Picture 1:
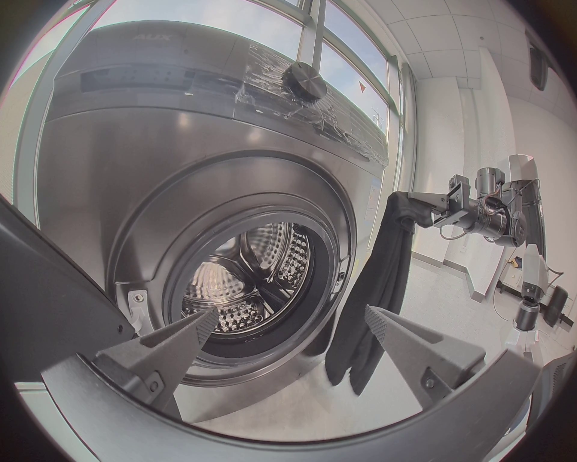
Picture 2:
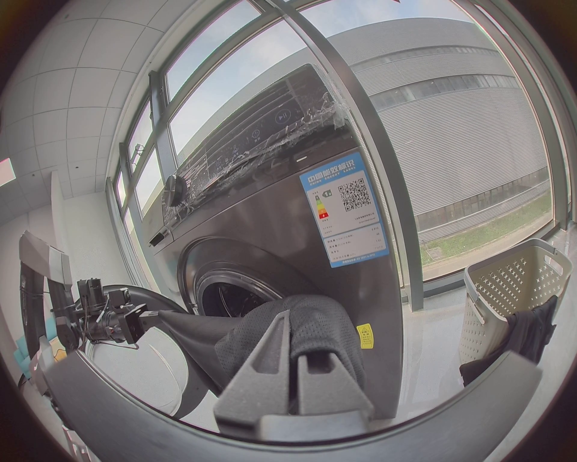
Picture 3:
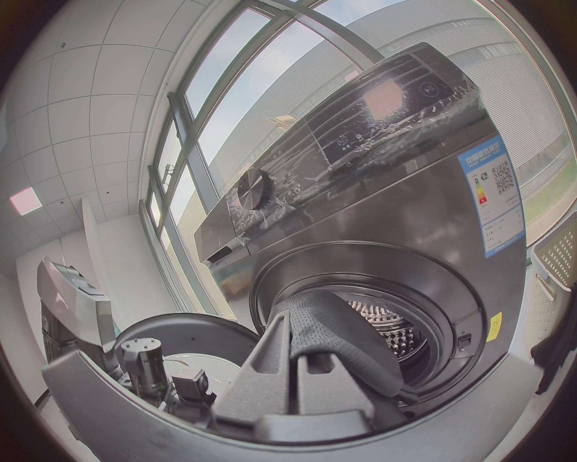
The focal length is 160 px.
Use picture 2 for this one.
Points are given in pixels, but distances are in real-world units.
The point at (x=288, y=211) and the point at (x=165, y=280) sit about 48.5 centimetres from each other.
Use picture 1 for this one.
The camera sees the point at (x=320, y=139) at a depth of 19.9 centimetres.
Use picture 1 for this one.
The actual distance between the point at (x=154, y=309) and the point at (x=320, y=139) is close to 31.1 centimetres.
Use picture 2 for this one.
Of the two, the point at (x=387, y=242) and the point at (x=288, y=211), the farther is the point at (x=288, y=211).
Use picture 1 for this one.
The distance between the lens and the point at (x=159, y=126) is 9.6 centimetres.
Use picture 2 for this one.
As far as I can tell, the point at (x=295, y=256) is 19.3 centimetres from the camera.
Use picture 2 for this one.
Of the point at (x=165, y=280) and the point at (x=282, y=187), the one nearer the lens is the point at (x=282, y=187).
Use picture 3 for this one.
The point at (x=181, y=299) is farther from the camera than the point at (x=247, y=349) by 250.7 centimetres.
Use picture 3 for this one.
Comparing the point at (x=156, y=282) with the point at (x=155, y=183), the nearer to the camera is the point at (x=155, y=183).
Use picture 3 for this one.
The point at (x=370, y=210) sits 15.2 centimetres from the camera.
